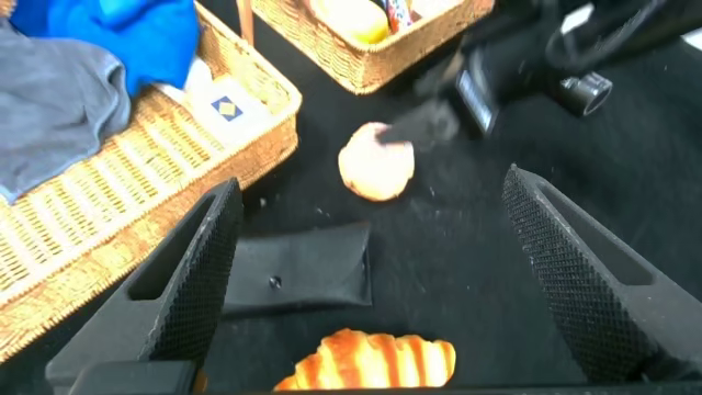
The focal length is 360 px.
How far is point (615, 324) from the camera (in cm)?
7.3
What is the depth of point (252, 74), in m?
0.364
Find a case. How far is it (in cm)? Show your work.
Position in the image: (294, 267)
Endpoints: (293, 234), (298, 307)
Size in the image = √((298 - 293)² + (307 - 234)²) = 73 px
Physical size ≈ 6.0 cm
Depth = focal length · physical size / size in the image = 360 · 6.0 / 73 = 29.6 cm
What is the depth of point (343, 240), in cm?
30.3
